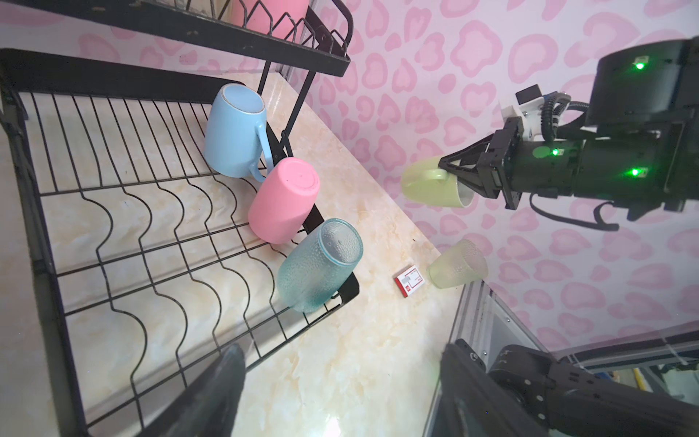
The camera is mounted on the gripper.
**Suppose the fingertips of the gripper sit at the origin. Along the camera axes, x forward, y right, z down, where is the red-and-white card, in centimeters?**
(39.5, 14.0, 6.7)

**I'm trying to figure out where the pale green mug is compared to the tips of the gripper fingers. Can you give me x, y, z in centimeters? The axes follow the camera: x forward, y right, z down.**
(28.4, 13.5, -9.4)

